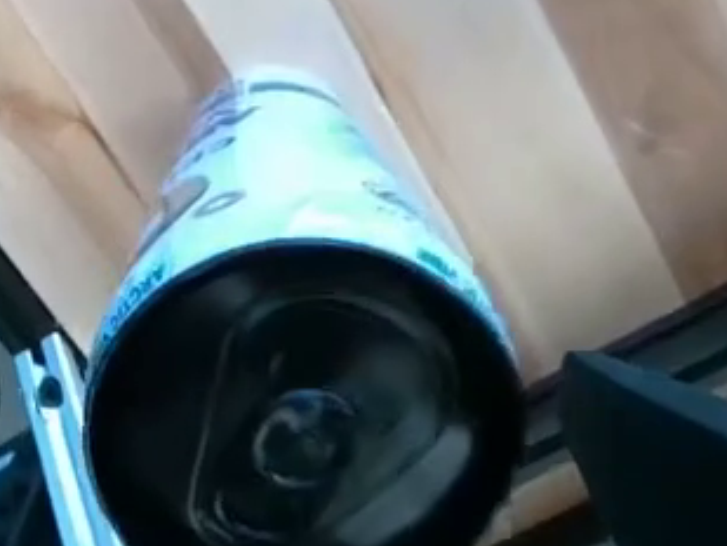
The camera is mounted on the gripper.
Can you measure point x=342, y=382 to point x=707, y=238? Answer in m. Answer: 0.212 meters
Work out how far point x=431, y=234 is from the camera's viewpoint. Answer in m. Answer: 0.104 meters
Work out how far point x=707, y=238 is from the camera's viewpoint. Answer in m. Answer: 0.275 meters
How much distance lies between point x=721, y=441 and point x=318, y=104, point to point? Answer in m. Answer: 0.127 meters
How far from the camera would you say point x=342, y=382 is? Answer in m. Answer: 0.097 meters
